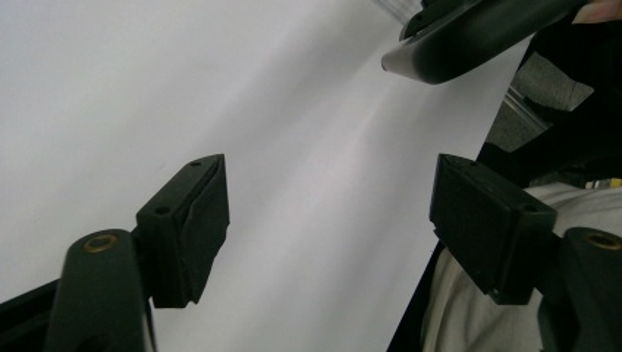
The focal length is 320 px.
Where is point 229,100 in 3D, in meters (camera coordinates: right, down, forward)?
(-0.058, -0.054, 0.229)

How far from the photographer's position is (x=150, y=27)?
8.82 inches

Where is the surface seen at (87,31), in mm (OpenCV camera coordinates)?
(-149, -96, 211)

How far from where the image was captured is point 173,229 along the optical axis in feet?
0.231

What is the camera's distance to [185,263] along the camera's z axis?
7.4cm

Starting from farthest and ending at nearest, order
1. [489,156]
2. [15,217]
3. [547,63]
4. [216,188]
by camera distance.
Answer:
1. [547,63]
2. [489,156]
3. [15,217]
4. [216,188]

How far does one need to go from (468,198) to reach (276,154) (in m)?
0.160

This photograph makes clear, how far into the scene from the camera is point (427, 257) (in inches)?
9.82

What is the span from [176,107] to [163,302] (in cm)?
17.0

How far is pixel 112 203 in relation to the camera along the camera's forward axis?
0.193 m

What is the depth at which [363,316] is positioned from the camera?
8.83 inches

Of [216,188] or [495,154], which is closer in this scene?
[216,188]

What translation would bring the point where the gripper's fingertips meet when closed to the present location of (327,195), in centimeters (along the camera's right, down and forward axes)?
(0.3, 0.9, 12.3)

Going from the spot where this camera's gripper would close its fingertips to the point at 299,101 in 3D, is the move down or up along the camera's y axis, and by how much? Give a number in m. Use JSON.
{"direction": "up", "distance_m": 0.063}

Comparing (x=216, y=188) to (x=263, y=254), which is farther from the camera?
(x=263, y=254)

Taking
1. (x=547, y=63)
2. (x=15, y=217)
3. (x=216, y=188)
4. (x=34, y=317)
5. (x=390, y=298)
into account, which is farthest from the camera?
(x=547, y=63)

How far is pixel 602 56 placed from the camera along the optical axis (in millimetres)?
334

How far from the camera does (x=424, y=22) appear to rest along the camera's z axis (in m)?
0.167

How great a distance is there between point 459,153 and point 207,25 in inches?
9.20

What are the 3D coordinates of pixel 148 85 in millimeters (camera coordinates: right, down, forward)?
(-109, -61, 215)

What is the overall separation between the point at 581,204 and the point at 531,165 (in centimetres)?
19.1

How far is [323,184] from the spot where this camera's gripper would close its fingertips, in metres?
0.125

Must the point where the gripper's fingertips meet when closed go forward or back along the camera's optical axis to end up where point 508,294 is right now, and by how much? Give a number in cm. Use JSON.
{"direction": "back", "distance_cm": 3.5}

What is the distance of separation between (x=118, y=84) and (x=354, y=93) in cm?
17.3

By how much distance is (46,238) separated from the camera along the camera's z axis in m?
0.179

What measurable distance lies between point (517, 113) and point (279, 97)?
52.83 inches

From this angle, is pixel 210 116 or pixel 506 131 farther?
pixel 506 131
